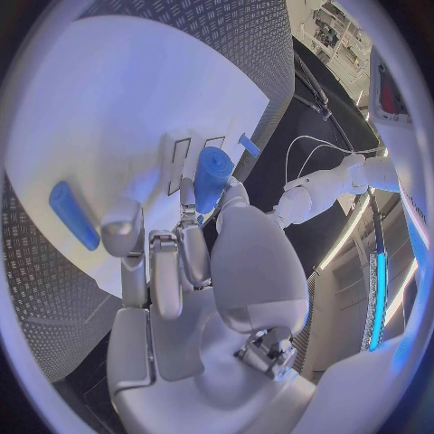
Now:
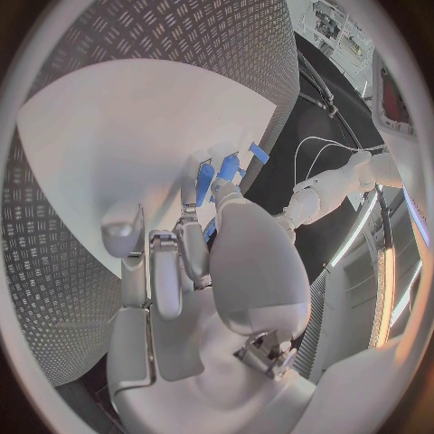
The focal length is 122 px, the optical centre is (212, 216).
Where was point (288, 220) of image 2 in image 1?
[278, 218]
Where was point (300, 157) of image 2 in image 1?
[292, 155]
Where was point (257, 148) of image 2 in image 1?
[248, 142]
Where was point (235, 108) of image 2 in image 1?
[225, 90]
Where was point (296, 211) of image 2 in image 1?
[286, 209]
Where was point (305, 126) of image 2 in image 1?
[298, 126]
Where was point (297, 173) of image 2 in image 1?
[289, 171]
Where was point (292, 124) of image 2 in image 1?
[286, 123]
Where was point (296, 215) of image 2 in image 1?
[286, 214]
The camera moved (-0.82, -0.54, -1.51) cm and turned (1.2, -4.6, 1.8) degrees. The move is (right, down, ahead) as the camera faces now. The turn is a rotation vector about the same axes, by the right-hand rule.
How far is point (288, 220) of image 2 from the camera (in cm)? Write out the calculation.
Match in image 1: (278, 218)
Lens distortion: too large to triangulate
Depth by eye ≈ 32.3 cm
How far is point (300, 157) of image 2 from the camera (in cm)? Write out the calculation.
Match in image 1: (292, 155)
Lens distortion: too large to triangulate
Depth by eye ≈ 58.9 cm
